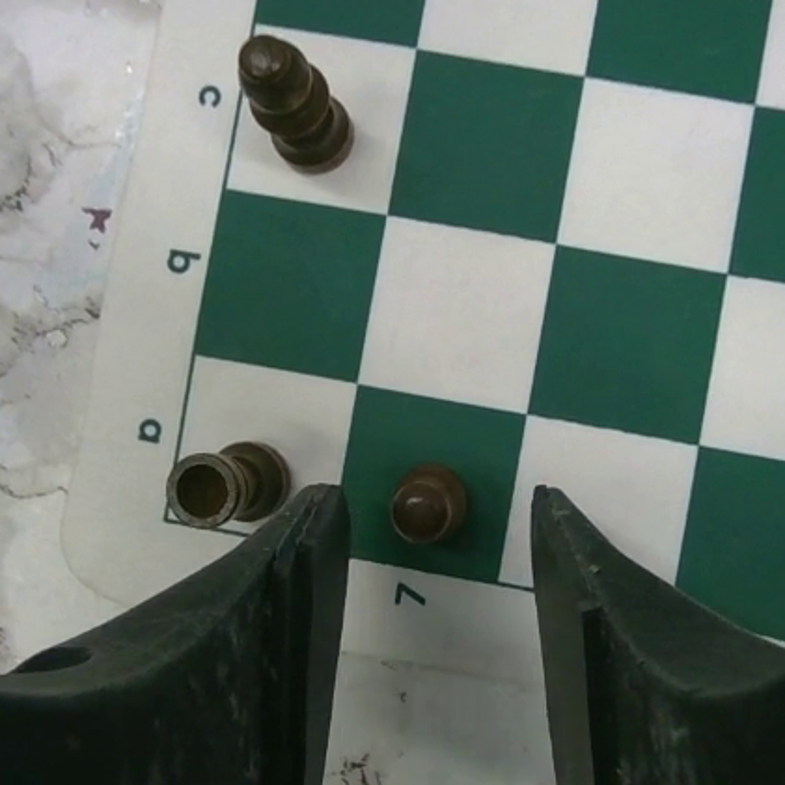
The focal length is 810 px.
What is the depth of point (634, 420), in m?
0.17
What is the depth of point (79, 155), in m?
0.18
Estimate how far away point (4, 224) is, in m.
0.18
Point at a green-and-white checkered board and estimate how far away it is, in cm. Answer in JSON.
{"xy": [765, 252], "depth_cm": 17.3}
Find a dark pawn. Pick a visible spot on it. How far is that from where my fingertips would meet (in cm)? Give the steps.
Where the fingertips would meet: pixel (436, 506), depth ≈ 14.9 cm
Dark pawn: pixel (299, 112), depth ≈ 15.0 cm
Forward = object depth - fingertip depth = 15.0 - 14.9 = 0.1 cm
Right of the fingertips ≈ -2.6 cm
Down from the fingertips ≈ -7.3 cm
Total distance = sqrt(forward^2 + right^2 + down^2) = sqrt(0.1^2 + (-2.6)^2 + (-7.3)^2) = 7.7 cm
